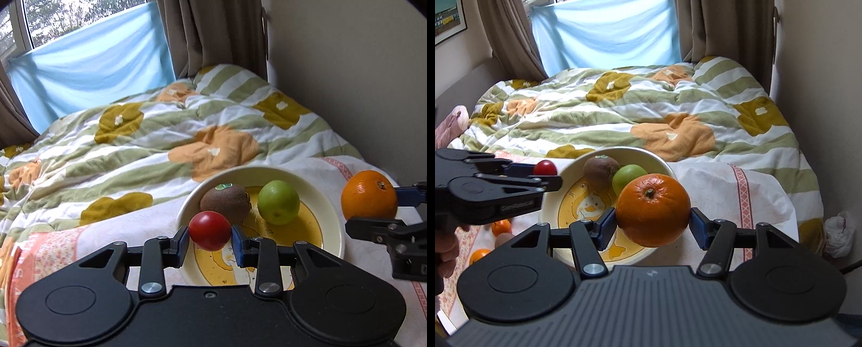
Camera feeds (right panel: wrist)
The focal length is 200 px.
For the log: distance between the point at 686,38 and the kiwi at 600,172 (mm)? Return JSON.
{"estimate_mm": 1094}
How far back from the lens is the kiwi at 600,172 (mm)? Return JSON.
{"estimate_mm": 278}
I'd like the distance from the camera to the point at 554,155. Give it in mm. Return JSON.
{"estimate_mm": 682}
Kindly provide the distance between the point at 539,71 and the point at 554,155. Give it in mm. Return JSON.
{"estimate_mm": 1115}
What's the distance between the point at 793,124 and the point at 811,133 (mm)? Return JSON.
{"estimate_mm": 179}
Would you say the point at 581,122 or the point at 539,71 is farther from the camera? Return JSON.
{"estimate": "point at 539,71"}
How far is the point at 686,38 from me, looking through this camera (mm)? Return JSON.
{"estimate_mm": 1011}
